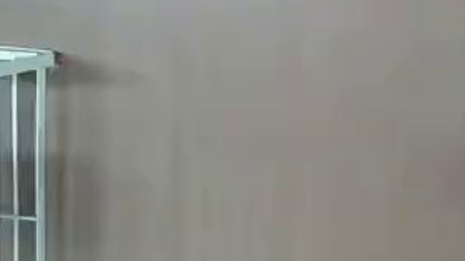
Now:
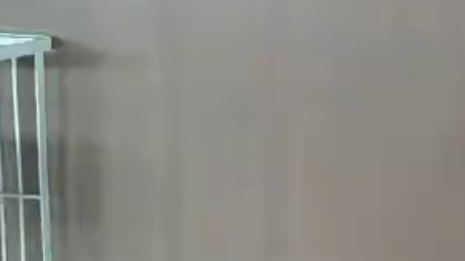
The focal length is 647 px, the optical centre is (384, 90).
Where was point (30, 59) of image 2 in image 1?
[32, 75]
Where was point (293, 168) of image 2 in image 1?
[300, 194]
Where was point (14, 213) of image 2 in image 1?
[8, 234]
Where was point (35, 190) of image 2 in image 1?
[31, 211]
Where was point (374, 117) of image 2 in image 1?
[386, 142]
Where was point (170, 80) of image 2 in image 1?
[175, 100]
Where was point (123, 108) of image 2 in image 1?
[126, 128]
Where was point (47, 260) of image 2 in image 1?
out of view
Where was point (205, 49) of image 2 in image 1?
[212, 68]
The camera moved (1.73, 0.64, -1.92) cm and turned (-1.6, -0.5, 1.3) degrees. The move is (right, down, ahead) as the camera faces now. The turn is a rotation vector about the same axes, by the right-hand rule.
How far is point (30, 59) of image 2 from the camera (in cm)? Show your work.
In image 1: (32, 75)
Lens distortion: small
Without the rotation = (32, 75) rotated by (1.6, 0.5, -1.3) degrees = (39, 65)
Parallax in x = 39 - 30 = 9 px, too small to triangulate
Depth ≈ 62.8 cm
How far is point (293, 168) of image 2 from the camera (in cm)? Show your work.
In image 1: (300, 194)
Lens distortion: small
Without the rotation = (300, 194) rotated by (1.6, 0.5, -1.3) degrees = (308, 177)
Parallax in x = 308 - 293 = 15 px
Pixels from centre = 308 - 384 = -76 px
Depth = (focal length · move right - pixels from centre · move ahead) / parallax = (647 · 1.73 - (-76) · (-1.92)) / 15 = (1119.31 - 145.92) / 15 = 973.39 / 15 = 64.9 cm
